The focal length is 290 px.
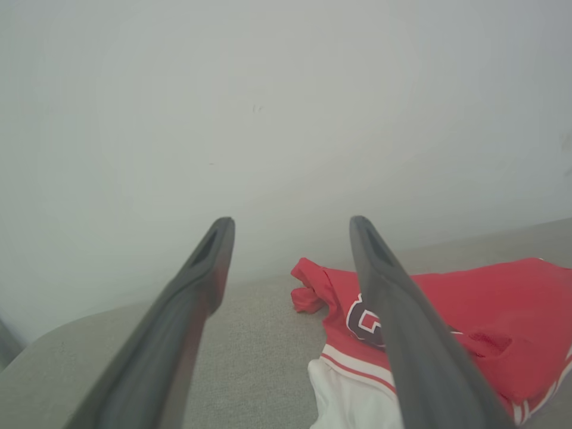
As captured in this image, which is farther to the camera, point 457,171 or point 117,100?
point 457,171

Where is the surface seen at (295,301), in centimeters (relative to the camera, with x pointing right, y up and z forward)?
(1.2, -11.2, 37.6)

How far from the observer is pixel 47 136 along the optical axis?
1.734 feet

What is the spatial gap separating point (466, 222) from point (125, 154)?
2.498ft

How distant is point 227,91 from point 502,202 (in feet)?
2.238

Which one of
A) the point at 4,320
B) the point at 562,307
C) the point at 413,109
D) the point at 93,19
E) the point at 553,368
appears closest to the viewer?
the point at 553,368

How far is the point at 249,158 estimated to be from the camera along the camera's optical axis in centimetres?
57.8

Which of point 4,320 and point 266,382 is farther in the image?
point 4,320

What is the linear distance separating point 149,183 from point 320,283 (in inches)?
16.26

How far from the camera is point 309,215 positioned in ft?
2.077

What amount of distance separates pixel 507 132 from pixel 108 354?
2.743ft

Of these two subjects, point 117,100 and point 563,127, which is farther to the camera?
point 563,127

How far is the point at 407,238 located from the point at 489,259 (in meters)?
0.267

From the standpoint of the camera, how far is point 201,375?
0.312 meters

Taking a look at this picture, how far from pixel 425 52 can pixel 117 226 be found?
0.701 metres

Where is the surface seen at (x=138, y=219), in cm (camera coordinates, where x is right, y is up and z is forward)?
(-29.7, -1.0, 60.1)

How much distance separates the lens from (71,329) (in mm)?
443

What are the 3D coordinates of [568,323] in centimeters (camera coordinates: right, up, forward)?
(23.8, -9.3, 22.5)

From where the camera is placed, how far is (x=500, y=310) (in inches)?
10.12

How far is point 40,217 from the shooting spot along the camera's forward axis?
0.581m

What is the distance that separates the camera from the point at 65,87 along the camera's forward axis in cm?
50.4

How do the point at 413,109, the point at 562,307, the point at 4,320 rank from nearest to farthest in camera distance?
the point at 562,307 < the point at 413,109 < the point at 4,320

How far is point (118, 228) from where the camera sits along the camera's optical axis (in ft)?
1.982
